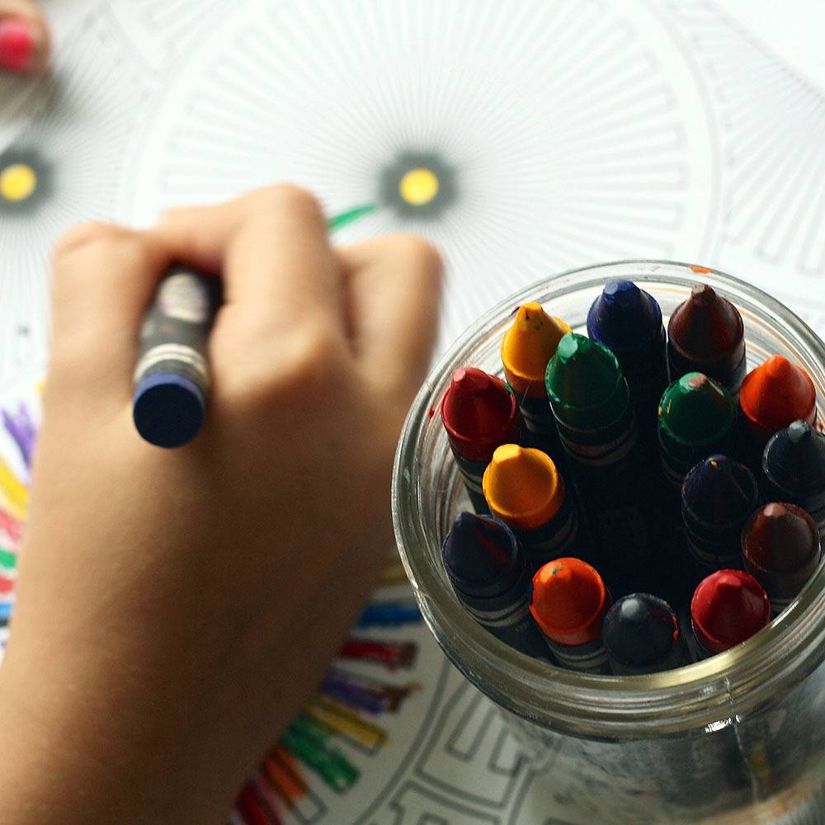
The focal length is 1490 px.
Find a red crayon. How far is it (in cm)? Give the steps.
Position in the image: (479, 424)
Opposite edges: (478, 511), (479, 370)
Apparent span = √((479 − 478)² + (511 − 370)²) = 141 px
Physical span ≈ 1.9 cm
Depth = focal length × physical span ÷ apparent span = 1490 × 1.9 ÷ 141 = 20.1 cm
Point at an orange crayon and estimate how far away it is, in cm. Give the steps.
Position in the image: (531, 370)
Opposite edges: (528, 303), (539, 448)
Apparent span = √((539 − 528)² + (448 − 303)²) = 145 px
Physical span ≈ 1.9 cm
Depth = focal length × physical span ÷ apparent span = 1490 × 1.9 ÷ 145 = 19.5 cm
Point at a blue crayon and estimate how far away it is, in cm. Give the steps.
Position in the image: (175, 359)
Opposite edges: (162, 446), (188, 270)
Apparent span = √((188 − 162)² + (446 − 270)²) = 178 px
Physical span ≈ 3.0 cm
Depth = focal length × physical span ÷ apparent span = 1490 × 3.0 ÷ 178 = 25.1 cm
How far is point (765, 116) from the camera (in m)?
0.29
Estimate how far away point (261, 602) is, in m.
0.25
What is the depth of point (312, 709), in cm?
25.3
